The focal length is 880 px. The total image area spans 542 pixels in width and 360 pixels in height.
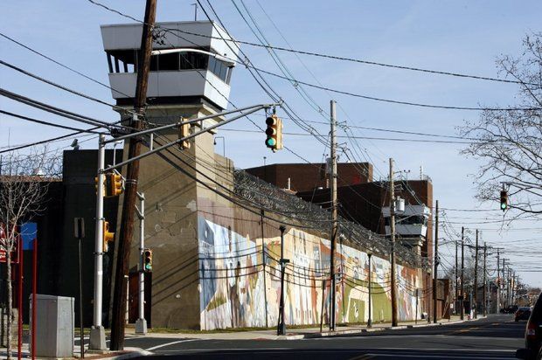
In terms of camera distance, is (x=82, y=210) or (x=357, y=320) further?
(x=357, y=320)

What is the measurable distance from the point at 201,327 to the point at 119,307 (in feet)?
58.1

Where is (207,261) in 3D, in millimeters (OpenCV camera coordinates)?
(-3287, 4239, 45844)

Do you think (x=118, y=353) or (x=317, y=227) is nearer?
(x=118, y=353)

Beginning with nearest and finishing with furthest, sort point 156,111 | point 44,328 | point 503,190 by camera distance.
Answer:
point 44,328 → point 503,190 → point 156,111

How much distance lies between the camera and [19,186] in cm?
4481

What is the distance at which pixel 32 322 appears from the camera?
831 inches

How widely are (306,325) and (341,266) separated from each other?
10.6 meters

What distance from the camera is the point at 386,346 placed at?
28906 millimetres

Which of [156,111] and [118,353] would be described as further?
[156,111]

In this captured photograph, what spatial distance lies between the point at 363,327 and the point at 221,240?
18.3 meters

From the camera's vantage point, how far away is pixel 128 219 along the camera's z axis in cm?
2708

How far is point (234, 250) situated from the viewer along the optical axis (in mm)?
48844

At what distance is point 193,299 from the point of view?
4478cm

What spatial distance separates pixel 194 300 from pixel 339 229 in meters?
27.6

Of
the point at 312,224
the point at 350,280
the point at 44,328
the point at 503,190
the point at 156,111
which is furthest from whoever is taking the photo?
the point at 350,280

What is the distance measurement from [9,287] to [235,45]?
26427 millimetres

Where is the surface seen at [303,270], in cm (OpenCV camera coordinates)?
(224, 618, 6034)

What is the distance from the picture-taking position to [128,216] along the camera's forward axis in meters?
27.0

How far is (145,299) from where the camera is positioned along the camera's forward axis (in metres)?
45.9

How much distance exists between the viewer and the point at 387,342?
105 ft

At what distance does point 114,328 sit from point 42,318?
3800 mm

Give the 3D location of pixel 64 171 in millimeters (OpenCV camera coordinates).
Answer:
(-11110, -446, 47500)
